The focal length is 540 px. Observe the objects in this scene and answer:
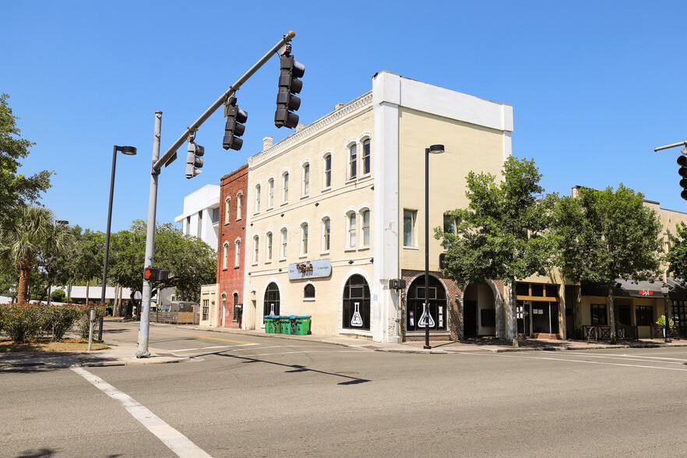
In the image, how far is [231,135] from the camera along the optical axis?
35.5 ft

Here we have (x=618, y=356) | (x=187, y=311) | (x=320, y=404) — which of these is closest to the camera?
(x=320, y=404)

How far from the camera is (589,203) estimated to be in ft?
93.2

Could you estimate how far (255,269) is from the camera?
38.5 m

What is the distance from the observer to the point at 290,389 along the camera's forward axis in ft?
33.7

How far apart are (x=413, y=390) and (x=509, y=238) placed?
14.3 metres

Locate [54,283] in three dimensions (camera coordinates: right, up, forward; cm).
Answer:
(-2150, -409, 4031)

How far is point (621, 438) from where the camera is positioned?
649 cm

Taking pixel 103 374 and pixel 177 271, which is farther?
pixel 177 271

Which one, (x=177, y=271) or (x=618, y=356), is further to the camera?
(x=177, y=271)

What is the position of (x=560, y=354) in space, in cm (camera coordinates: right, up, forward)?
(849, -490, 2119)

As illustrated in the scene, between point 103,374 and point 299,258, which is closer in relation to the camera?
point 103,374

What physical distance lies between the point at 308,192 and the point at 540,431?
27.1 metres

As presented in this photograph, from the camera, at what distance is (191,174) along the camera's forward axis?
44.5 feet

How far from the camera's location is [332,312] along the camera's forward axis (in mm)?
29516

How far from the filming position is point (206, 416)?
7566 mm

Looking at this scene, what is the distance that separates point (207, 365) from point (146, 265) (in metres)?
3.96

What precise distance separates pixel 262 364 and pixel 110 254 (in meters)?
46.1

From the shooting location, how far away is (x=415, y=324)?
26.4 m

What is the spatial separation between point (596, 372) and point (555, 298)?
64.5 feet

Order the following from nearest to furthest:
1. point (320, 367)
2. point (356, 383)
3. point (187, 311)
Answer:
point (356, 383) → point (320, 367) → point (187, 311)

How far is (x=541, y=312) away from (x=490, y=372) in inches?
787

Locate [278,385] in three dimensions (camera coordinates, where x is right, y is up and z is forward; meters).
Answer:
(-1.30, -3.12, 10.82)
